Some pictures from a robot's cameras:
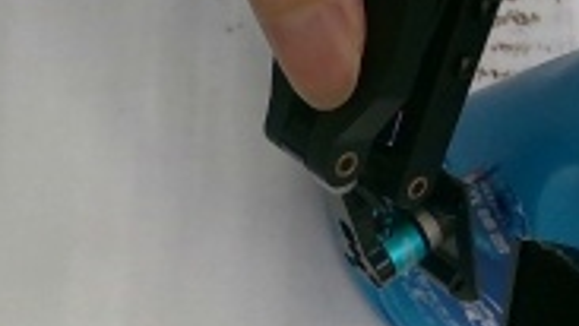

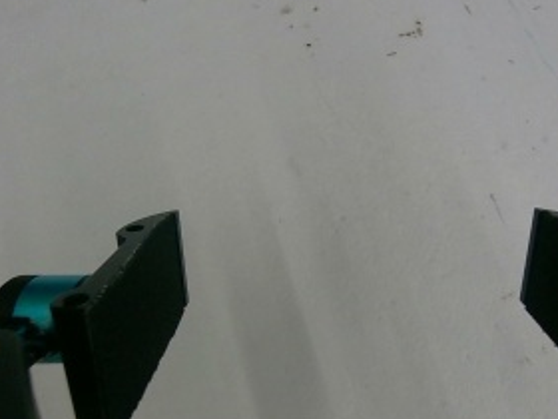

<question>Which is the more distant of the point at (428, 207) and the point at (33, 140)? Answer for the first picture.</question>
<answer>The farther one is the point at (33, 140).</answer>
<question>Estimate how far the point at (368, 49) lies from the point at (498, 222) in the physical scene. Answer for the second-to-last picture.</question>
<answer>I'd say 70 millimeters.</answer>
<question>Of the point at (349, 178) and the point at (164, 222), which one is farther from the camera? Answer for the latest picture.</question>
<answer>The point at (349, 178), I'd say.</answer>
